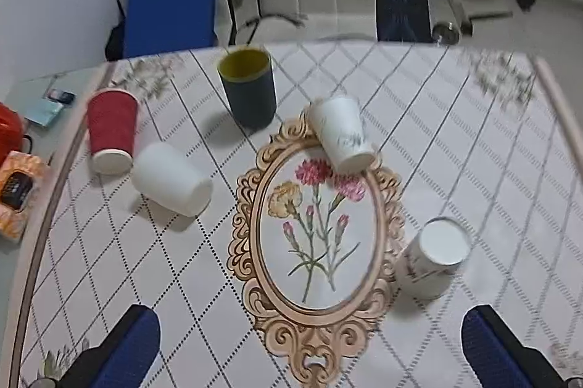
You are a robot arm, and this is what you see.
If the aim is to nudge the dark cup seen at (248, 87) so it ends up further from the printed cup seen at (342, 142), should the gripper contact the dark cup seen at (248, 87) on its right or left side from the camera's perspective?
right
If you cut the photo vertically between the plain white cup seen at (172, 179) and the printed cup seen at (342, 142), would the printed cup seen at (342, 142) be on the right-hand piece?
yes
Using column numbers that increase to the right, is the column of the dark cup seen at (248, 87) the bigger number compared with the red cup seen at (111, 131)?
yes
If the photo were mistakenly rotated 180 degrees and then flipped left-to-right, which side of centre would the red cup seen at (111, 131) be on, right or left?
left
